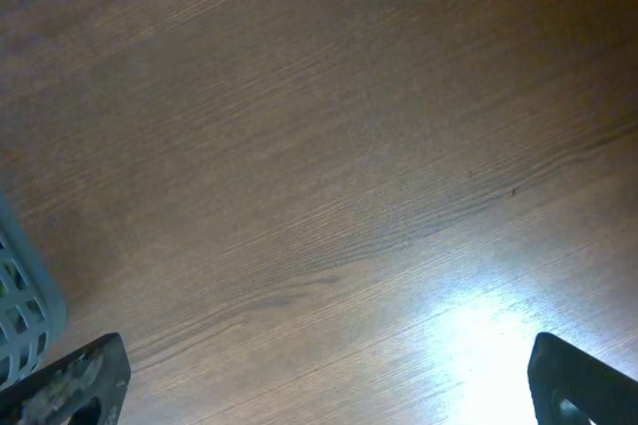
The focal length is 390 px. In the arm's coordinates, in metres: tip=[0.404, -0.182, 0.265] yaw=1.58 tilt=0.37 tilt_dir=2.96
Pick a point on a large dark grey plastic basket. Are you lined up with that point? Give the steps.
Large dark grey plastic basket: pixel (12, 354)
Spot straight below the gripper: (313, 231)
Error right in the image: about -0.214 m
Error up in the image: about -0.077 m
Image right, in the arm's axes = (cos(yaw), sin(yaw)) = (cos(1.58), sin(1.58)) = (-0.009, 1.000)
Image up, in the arm's axes = (-sin(yaw), cos(yaw)) = (-1.000, -0.009)
Move = error right * image right + error up * image up = -0.214 * (-0.009, 1.000) + (-0.077) * (-1.000, -0.009) = (0.079, -0.213) m
Target = tip + move = (0.404, -0.182) + (0.079, -0.213) = (0.483, -0.395) m
Distance to move = sqrt(0.079^2 + (-0.213)^2) = 0.227 m
Lined up (within 0.02 m)? 0.227 >= 0.02, so no
